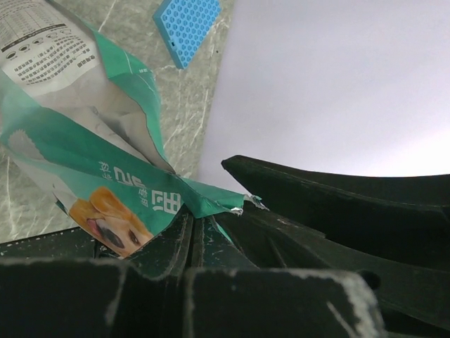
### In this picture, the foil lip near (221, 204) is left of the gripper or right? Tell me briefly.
The foil lip near (221, 204) lies to the gripper's right.

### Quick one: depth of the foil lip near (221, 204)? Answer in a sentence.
As far as I can tell, the foil lip near (221, 204) is 141 millimetres from the camera.

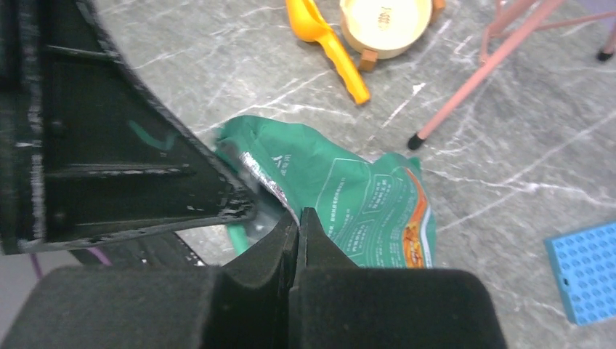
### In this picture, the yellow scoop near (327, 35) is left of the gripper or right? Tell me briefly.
The yellow scoop near (327, 35) lies to the gripper's right.

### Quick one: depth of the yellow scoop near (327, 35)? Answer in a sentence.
As far as I can tell, the yellow scoop near (327, 35) is 453 millimetres from the camera.

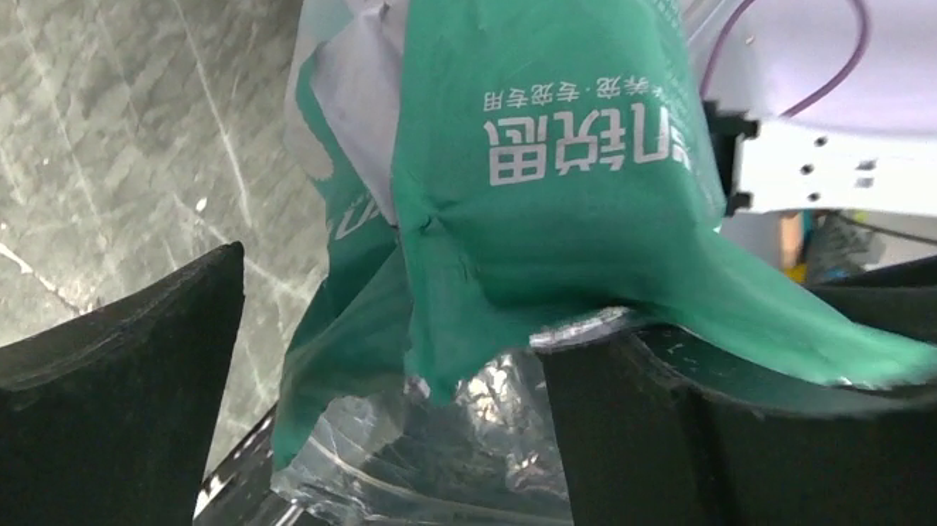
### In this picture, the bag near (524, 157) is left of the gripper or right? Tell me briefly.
The bag near (524, 157) lies to the gripper's right.

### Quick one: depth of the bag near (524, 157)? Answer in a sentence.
As far as I can tell, the bag near (524, 157) is 112 millimetres from the camera.

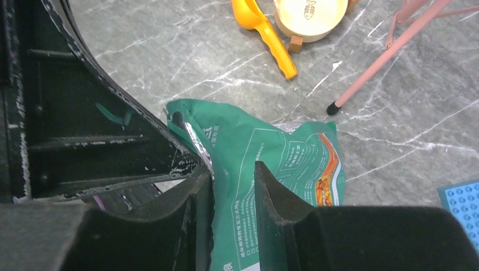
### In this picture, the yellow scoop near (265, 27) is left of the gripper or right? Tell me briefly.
The yellow scoop near (265, 27) lies to the gripper's right.

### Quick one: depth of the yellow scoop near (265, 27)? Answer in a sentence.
As far as I can tell, the yellow scoop near (265, 27) is 445 millimetres from the camera.

